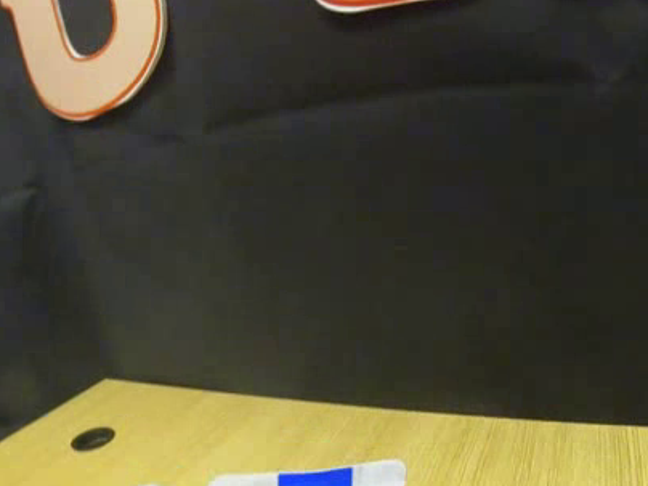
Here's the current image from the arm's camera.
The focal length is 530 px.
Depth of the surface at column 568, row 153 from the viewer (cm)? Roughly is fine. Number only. 31
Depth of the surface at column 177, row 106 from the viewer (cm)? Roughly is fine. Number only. 45
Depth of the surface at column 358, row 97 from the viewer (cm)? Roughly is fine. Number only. 37
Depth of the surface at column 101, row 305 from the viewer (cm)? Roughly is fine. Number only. 56
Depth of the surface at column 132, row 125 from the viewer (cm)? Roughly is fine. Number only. 48
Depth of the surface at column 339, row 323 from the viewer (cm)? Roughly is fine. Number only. 43
